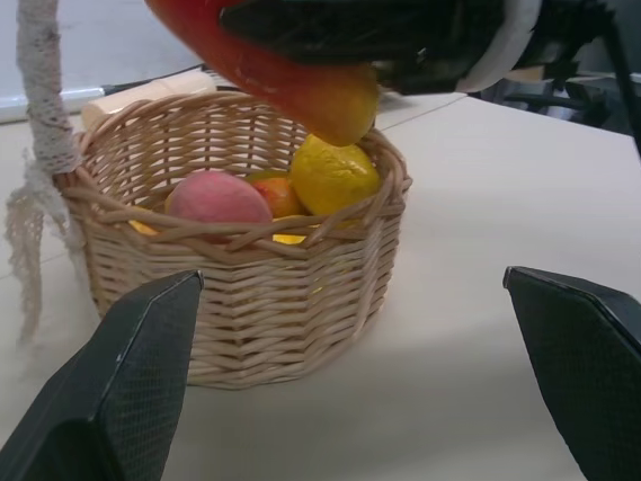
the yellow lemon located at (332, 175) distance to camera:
286 millimeters
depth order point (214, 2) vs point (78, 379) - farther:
point (214, 2)
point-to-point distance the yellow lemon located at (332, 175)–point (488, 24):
139 millimeters
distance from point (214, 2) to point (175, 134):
197 millimeters
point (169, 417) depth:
75 millimeters
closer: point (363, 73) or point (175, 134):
point (363, 73)
